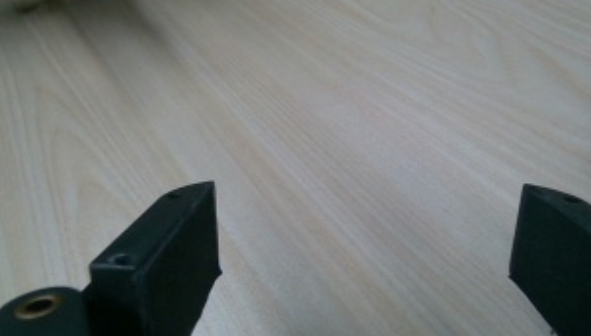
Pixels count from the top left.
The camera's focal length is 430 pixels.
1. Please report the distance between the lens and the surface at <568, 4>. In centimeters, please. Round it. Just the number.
19
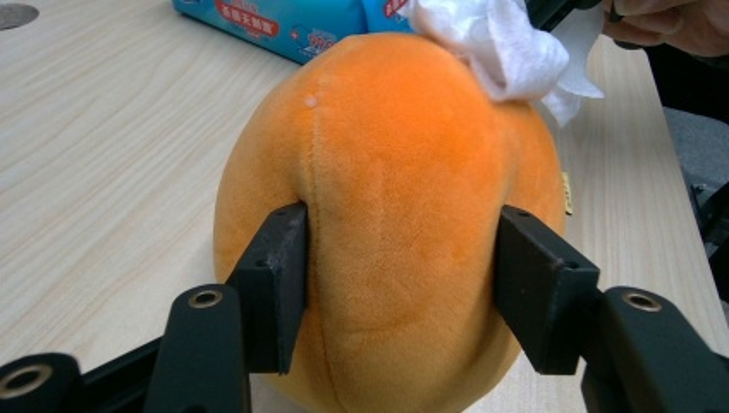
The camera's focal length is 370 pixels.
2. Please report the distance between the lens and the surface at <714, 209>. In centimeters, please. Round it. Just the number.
115
